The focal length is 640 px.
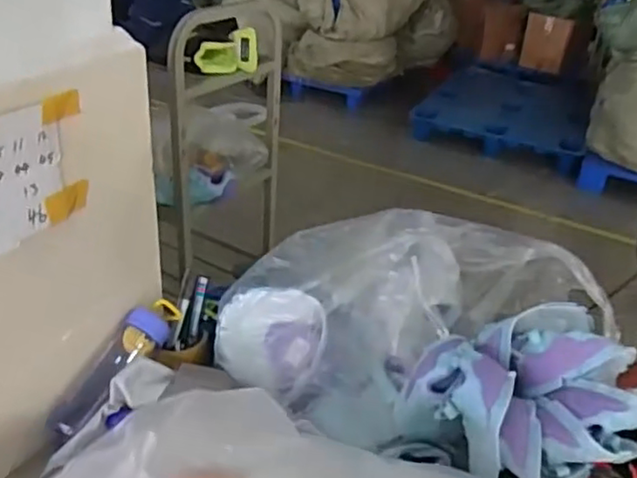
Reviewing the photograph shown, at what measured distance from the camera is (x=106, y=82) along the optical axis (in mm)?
702

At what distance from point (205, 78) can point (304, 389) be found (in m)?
0.619

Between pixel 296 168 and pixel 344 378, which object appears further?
pixel 296 168

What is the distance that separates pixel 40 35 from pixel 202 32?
57.7cm

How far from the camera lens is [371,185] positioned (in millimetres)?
2888

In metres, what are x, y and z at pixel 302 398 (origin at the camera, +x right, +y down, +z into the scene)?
(-0.020, 0.201, 0.806)

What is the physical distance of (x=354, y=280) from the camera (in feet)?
2.712

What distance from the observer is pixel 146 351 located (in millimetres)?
829

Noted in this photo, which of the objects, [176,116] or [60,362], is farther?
[176,116]

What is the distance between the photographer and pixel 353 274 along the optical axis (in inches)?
32.57

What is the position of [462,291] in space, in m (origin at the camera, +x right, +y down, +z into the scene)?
(0.204, 0.075, 0.910)

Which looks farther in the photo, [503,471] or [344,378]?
[344,378]

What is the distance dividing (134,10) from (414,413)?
0.906m

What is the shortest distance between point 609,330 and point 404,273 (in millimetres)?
332

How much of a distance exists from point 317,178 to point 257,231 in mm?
1295

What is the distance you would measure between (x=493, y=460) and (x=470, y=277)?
0.301 m

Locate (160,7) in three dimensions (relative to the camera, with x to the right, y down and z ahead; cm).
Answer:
(-30.2, -44.4, 122.5)

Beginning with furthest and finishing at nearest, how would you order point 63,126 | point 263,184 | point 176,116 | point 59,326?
point 263,184
point 176,116
point 59,326
point 63,126

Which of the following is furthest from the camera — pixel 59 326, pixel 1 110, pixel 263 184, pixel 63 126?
pixel 263 184

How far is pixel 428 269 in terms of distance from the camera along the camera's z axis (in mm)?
823

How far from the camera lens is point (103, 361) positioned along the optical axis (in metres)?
0.827

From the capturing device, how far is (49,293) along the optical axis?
711 mm

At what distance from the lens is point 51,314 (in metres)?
0.719
